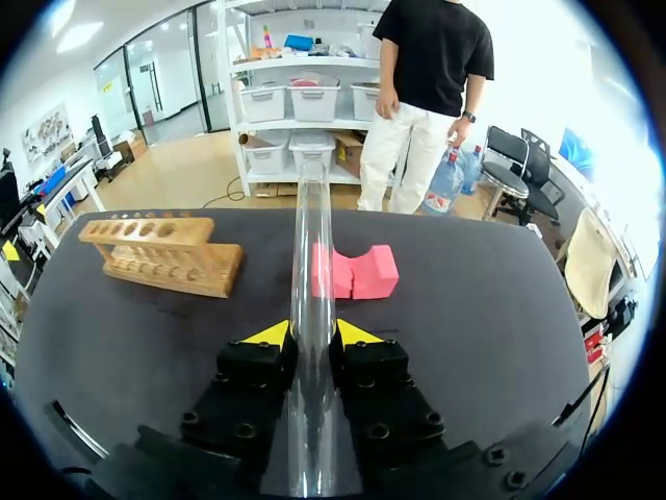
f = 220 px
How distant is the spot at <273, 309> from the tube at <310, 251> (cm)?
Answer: About 12.1 cm.
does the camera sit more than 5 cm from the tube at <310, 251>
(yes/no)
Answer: Yes.
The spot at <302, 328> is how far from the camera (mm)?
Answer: About 97 mm.
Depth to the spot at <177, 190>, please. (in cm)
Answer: About 178.1 cm.
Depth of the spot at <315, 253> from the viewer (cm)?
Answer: About 12.0 cm.
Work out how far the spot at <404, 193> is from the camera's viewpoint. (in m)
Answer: About 1.131 m.
